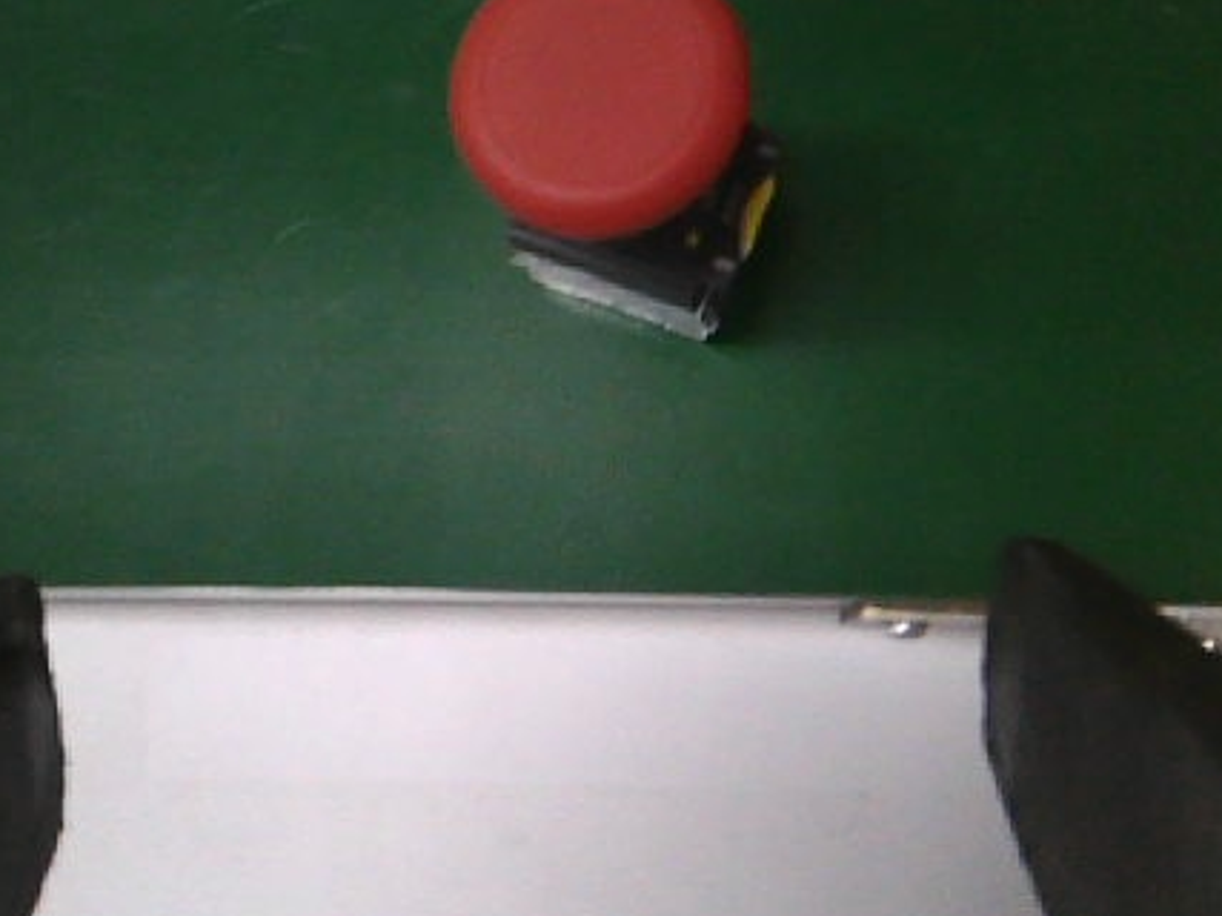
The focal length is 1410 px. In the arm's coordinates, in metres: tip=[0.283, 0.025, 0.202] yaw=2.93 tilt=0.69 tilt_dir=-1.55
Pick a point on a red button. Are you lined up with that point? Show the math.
Red button: pixel (602, 72)
Where the gripper would land, going straight down: (709, 706)
Error right in the image ≈ 0.002 m
Error up in the image ≈ 0.072 m
Image right, in the arm's axes = (cos(yaw), sin(yaw)) = (cos(2.93), sin(2.93)) = (-0.978, 0.210)
Image up, in the arm's axes = (-sin(yaw), cos(yaw)) = (-0.210, -0.978)
Move = error right * image right + error up * image up = 0.002 * (-0.978, 0.210) + 0.072 * (-0.210, -0.978) = (-0.017, -0.070) m
Target = tip + move = (0.283, 0.025) + (-0.017, -0.070) = (0.266, -0.045) m
Length of the move = sqrt((-0.017)^2 + (-0.070)^2) = 0.072 m
Lined up (within 0.02 m)? 0.072 >= 0.02, so no
